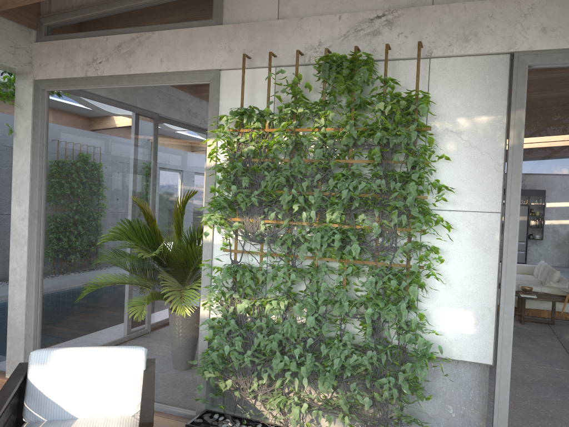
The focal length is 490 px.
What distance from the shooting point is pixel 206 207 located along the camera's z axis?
12.2ft

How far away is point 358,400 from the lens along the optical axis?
3.06m

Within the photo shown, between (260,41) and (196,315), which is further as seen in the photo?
(196,315)

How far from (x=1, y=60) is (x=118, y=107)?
1.02 meters

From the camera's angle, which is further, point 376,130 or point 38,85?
point 38,85

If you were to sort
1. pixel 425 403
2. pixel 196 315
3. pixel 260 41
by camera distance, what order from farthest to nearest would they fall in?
pixel 196 315
pixel 260 41
pixel 425 403

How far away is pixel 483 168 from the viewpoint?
305 centimetres

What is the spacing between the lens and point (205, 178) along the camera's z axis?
3762 millimetres

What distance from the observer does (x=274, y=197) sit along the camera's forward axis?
3.40 metres

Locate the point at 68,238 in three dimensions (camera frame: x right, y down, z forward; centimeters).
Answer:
(-186, 21, 424)

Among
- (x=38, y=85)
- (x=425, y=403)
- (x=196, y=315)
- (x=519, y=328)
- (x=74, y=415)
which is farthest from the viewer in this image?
(x=38, y=85)

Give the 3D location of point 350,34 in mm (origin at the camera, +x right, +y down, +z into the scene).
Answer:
(445, -1200, 3300)

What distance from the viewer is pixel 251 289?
3.44m

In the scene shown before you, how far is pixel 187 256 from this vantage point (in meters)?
3.82

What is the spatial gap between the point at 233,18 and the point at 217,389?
8.89 feet

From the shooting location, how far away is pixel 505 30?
9.73 ft

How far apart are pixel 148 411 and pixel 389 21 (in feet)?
8.96

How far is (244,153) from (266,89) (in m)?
0.52

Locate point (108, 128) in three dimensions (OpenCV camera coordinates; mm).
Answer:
(-1457, -706, 4082)

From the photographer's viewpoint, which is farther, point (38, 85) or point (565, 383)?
point (38, 85)

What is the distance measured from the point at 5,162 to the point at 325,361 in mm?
7990

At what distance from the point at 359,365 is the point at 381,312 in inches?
15.4

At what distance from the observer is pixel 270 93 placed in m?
3.55
